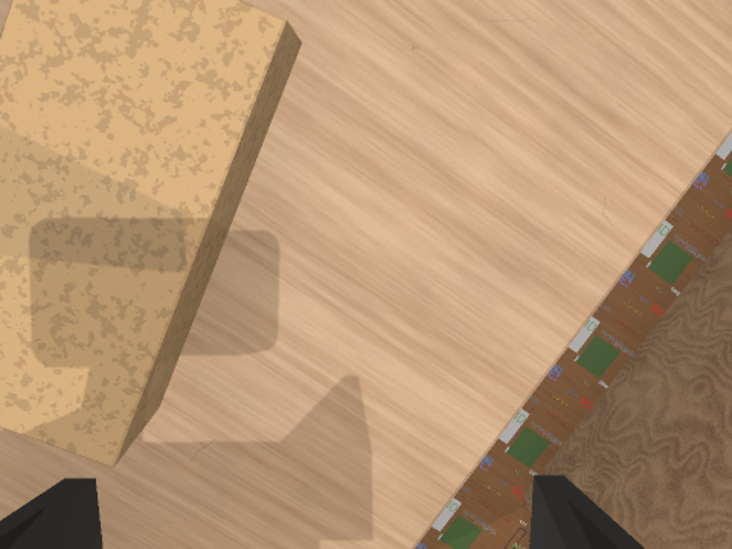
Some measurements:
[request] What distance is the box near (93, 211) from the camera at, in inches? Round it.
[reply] It's roughly 9 inches from the lens.
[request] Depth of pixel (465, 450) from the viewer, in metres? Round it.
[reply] About 0.29 metres.
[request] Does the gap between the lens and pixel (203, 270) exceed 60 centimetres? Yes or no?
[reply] No
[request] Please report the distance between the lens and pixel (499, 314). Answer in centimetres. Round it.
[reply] Depth: 28 centimetres.
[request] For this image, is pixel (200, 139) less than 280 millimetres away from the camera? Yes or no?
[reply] Yes
